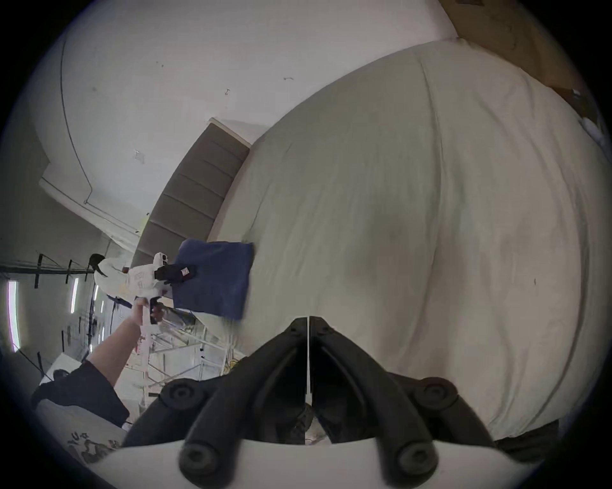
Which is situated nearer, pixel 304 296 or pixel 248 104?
pixel 304 296

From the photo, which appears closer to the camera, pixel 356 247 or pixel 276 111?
pixel 356 247

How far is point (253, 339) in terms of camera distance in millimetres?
332

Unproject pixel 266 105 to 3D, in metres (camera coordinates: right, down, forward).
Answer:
(-0.243, -0.863, 0.889)

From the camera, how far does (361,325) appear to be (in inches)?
8.10

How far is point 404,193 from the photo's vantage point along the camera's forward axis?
0.23 m

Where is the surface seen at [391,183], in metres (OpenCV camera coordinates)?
(0.134, -0.097, 0.255)

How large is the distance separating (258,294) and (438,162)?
1.379 feet

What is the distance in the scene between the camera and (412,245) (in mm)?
201

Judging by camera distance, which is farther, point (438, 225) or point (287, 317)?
point (287, 317)

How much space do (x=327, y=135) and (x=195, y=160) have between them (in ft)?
2.83

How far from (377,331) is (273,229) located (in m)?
0.33

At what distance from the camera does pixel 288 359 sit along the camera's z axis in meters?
0.07

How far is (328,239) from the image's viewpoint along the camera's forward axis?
302 mm

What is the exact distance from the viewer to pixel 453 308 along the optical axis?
0.466 ft

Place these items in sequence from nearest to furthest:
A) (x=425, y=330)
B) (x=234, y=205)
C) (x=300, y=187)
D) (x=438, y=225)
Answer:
(x=425, y=330) < (x=438, y=225) < (x=300, y=187) < (x=234, y=205)

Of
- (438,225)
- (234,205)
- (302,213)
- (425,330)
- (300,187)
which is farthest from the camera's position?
(234,205)

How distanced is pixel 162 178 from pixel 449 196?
2602 millimetres

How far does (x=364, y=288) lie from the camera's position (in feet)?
0.74

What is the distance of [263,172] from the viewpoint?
0.68m

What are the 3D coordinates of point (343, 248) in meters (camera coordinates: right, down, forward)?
(0.057, 0.005, 0.274)

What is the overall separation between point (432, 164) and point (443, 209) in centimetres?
8.2

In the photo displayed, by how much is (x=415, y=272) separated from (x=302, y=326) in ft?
0.52
